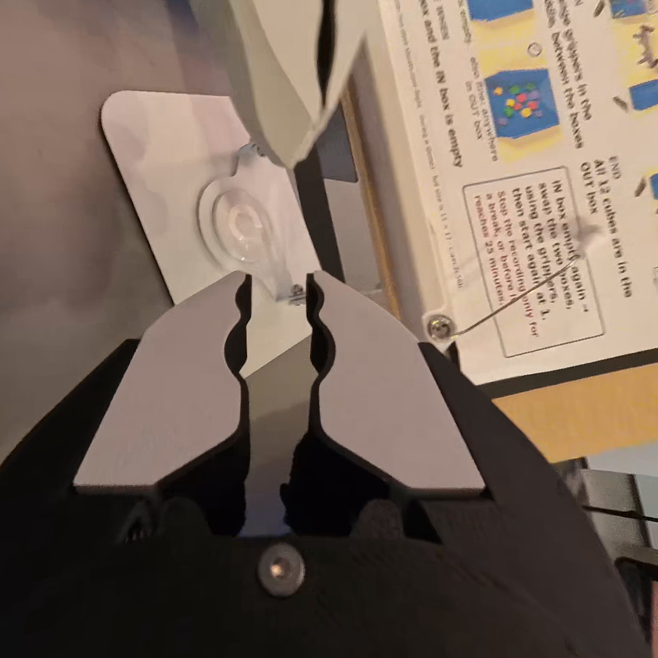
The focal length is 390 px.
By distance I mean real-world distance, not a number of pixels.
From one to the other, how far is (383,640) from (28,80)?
0.998ft

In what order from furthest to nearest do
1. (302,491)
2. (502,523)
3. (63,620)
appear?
(302,491) → (502,523) → (63,620)

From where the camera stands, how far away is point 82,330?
0.214m

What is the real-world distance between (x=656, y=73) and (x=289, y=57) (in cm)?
20.7

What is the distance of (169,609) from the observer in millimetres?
46

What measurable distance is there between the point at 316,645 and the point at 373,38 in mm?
197

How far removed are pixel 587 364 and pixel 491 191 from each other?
0.093 m

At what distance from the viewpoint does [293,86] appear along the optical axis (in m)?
0.087

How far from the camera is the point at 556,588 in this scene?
0.059 meters

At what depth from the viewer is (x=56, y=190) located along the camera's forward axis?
8.17 inches

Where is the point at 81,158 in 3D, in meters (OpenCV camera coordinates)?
(-0.160, -0.110, 0.221)

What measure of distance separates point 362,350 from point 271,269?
0.828 feet

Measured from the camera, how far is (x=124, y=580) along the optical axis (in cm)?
4.8

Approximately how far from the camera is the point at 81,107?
8.78 inches

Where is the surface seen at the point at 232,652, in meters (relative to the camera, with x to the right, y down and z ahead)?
(-0.011, 0.035, 0.044)

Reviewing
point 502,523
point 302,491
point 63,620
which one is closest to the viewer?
point 63,620

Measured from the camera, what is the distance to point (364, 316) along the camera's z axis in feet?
0.347

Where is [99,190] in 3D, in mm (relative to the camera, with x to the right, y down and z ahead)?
(-152, -91, 228)

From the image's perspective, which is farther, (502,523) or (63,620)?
(502,523)

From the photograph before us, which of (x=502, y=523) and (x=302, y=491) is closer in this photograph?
(x=502, y=523)

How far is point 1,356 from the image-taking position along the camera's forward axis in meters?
0.182

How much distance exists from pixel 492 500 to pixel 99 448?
0.066 metres
